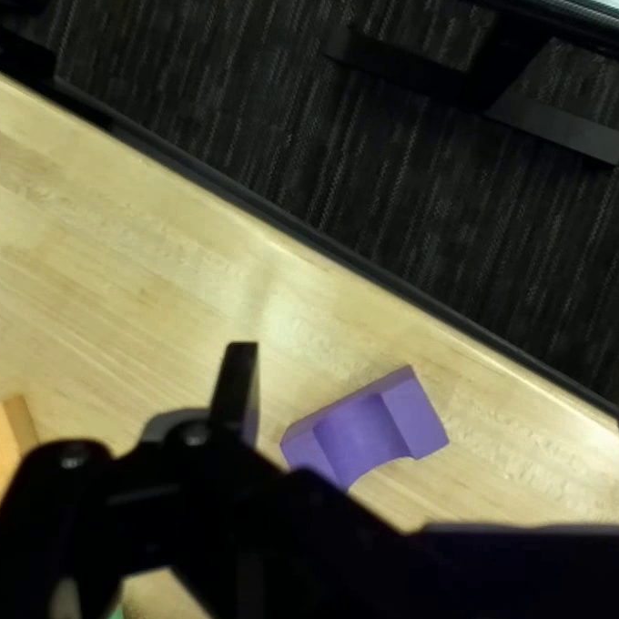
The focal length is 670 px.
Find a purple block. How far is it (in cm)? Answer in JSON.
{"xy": [376, 427], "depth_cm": 33.8}
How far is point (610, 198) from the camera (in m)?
1.311
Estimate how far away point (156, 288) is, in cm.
37.1
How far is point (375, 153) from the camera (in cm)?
134.6
